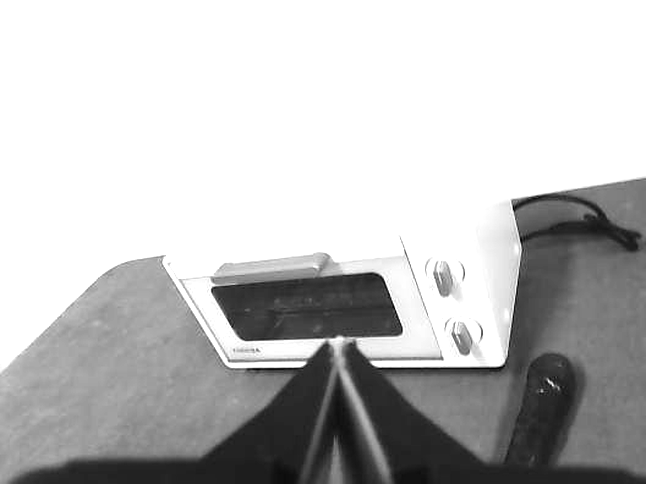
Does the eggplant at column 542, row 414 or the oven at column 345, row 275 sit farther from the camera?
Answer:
The oven.
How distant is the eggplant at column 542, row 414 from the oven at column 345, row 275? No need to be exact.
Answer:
Roughly 224 mm.
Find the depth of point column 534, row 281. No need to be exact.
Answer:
Roughly 693 mm.
